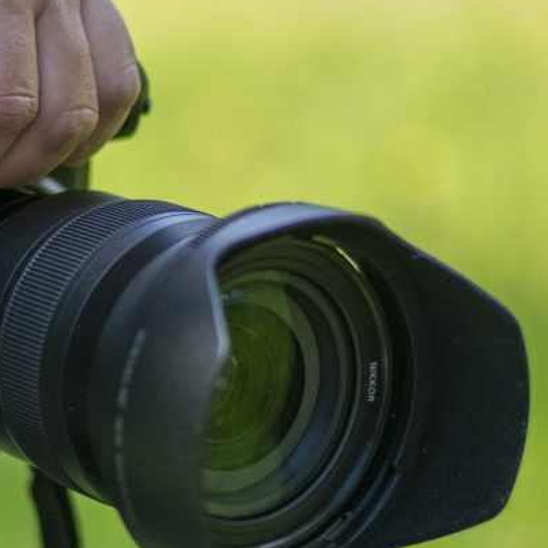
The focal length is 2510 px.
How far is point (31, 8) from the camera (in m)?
0.630
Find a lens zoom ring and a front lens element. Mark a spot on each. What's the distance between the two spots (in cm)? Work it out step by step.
Lens zoom ring: pixel (42, 312), depth ≈ 63.9 cm
Front lens element: pixel (283, 386), depth ≈ 64.1 cm
Gap across the image ≈ 6.4 cm
Depth gap = 64.1 - 63.9 = 0.2 cm
Distance = sqrt(gap across the image^2 + depth gap^2) = sqrt(6.4^2 + 0.2^2) = 6.4 cm
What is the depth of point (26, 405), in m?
0.638
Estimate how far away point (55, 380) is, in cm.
62.7
